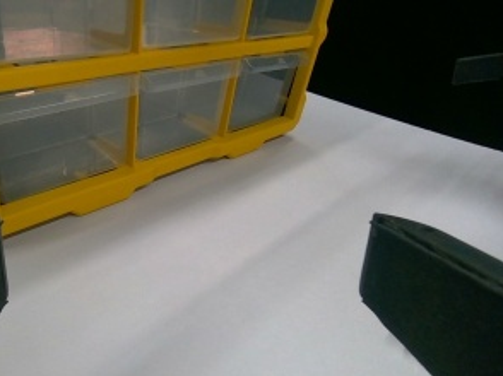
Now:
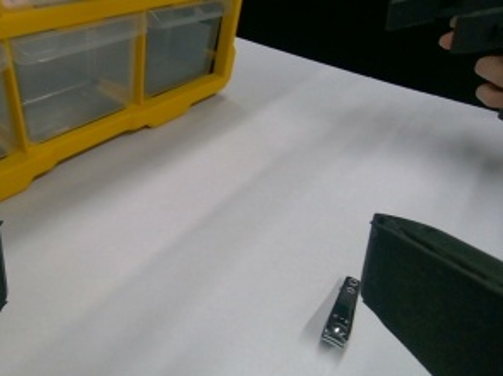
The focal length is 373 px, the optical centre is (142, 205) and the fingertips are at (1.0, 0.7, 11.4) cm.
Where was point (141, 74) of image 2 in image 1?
[228, 110]
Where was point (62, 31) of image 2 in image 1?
[178, 69]
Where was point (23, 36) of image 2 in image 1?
[150, 70]
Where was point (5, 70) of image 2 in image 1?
[132, 96]
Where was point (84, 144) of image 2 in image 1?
[177, 165]
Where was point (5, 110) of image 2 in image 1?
[123, 129]
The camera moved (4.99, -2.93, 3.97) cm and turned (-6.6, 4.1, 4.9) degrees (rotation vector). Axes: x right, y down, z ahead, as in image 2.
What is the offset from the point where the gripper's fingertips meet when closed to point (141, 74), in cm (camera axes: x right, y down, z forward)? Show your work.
Same point in image 1: (228, 110)
Lens distortion: small
Corrected for the turn = (228, 110) rotated by (6.6, -4.1, -4.9) degrees = (193, 58)
Shift in x = 193 − 141 = 52 px
Pixels from centre = 193 − 142 = 51 px
Depth = (focal length × move right − pixels from centre × move ahead) ÷ shift = (373 × 4.99 − 51 × 3.97) ÷ 52 = (1861.27 − 202.47) ÷ 52 = 1658.8 ÷ 52 = 31.9 cm
Right of the camera = (x − centre x) × depth ÷ focal length = (141 − 142) × 31.9 ÷ 373 = -0.1 cm
Down from the camera = (y − centre y) × depth ÷ focal length = (74 − 205) × 31.9 ÷ 373 = -11.2 cm
From the fingertips = (right, down, depth) − fingertips = (-0.1, -11.2, 31.9) − (1.0, 0.7, 11.4) = (-1.1, -11.9, 20.5) cm
If I closed now, would that point be between the fingertips? no
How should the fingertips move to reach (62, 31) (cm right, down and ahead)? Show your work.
Same point in image 1: (178, 69)
Lens distortion: small
Corrected for the turn = (178, 69) rotated by (6.6, -4.1, -4.9) degrees = (138, 17)
Shift in x = 138 − 62 = 76 px
Pixels from centre = 138 − 142 = -4 px
Depth = (focal length × move right − pixels from centre × move ahead) ÷ shift = (373 × 4.99 − (-4) × 3.97) ÷ 76 = (1861.27 − (-15.88)) ÷ 76 = 1877.15 ÷ 76 = 24.7 cm
Right of the camera = (x − centre x) × depth ÷ focal length = (62 − 142) × 24.7 ÷ 373 = -5.3 cm
Down from the camera = (y − centre y) × depth ÷ focal length = (31 − 205) × 24.7 ÷ 373 = -11.5 cm
From the fingertips = (right, down, depth) − fingertips = (-5.3, -11.5, 24.7) − (1.0, 0.7, 11.4) = (-6.3, -12.2, 13.3) cm
If I closed now, would that point be between the fingertips? no
